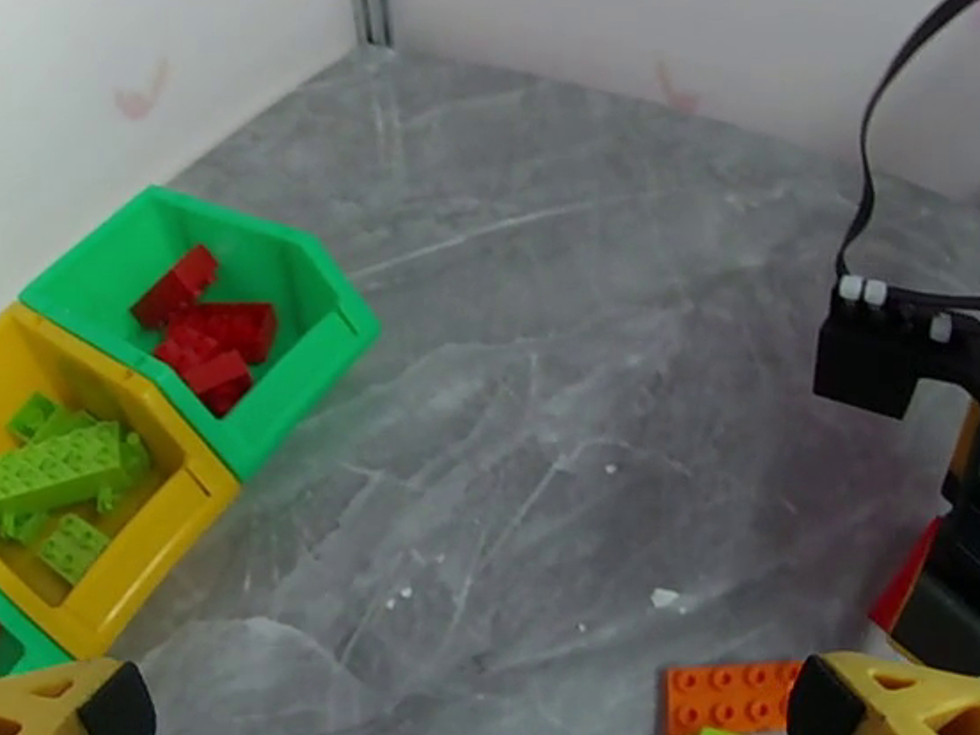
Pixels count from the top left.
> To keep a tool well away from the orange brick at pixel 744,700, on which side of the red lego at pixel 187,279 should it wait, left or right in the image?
Left.
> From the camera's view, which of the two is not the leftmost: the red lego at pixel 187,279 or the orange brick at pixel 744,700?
The orange brick.
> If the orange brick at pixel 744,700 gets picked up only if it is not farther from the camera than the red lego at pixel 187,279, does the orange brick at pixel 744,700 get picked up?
Yes.
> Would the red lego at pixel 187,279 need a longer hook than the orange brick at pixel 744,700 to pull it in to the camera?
Yes.
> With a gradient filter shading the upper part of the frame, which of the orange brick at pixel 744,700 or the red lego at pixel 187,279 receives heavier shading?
The red lego.
